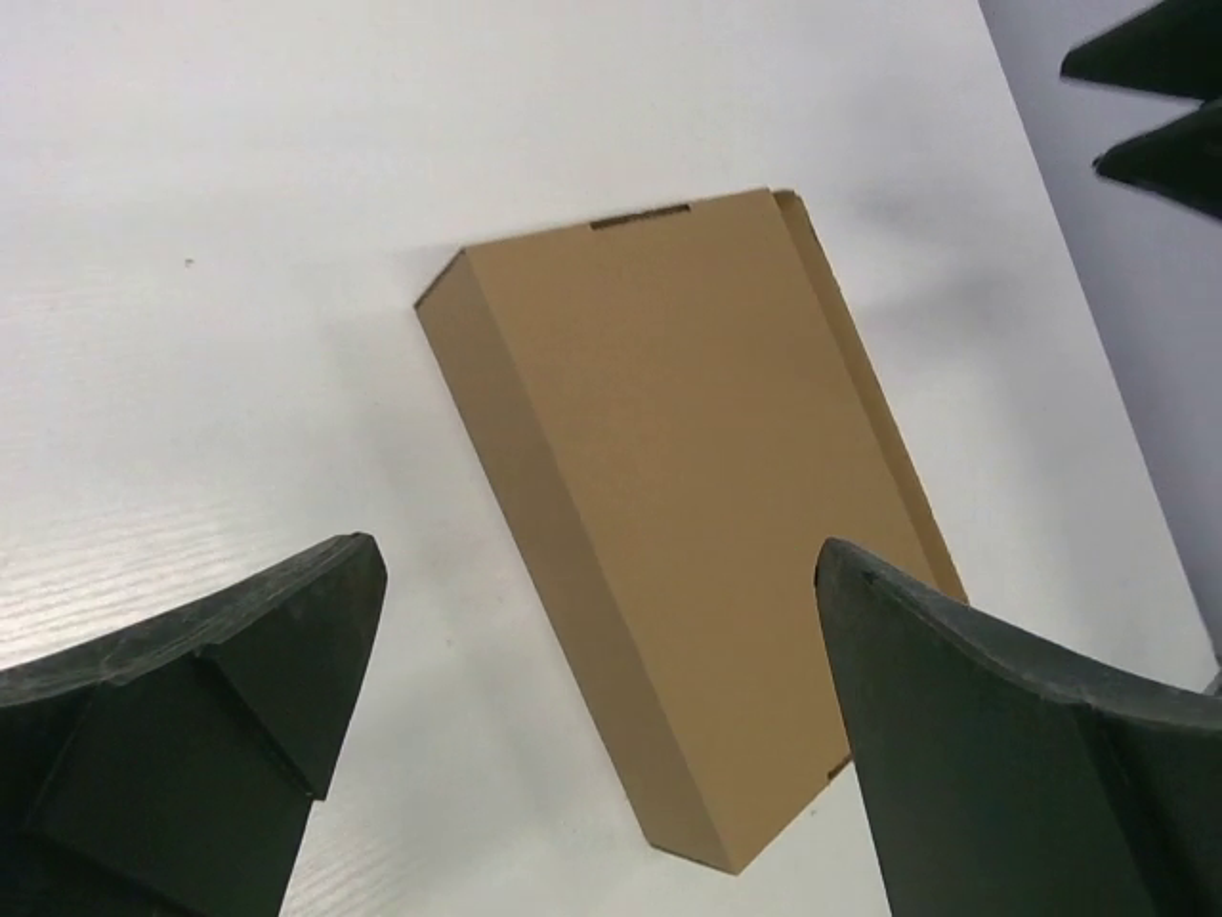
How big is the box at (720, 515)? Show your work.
True span ≈ 25.4 cm
Endpoints: (594, 223), (832, 773)
Apparent span = √((832 − 594)² + (773 − 223)²) = 599 px
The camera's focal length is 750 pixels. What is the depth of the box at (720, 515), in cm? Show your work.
Depth = focal length × true span / apparent span = 750 × 25.4 / 599 = 31.8 cm
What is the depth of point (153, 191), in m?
0.279
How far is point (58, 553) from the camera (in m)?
0.241
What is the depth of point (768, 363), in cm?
34.9
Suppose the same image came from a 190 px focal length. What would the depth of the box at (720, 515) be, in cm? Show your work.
Depth = focal length × true span / apparent span = 190 × 25.4 / 599 = 8.1 cm
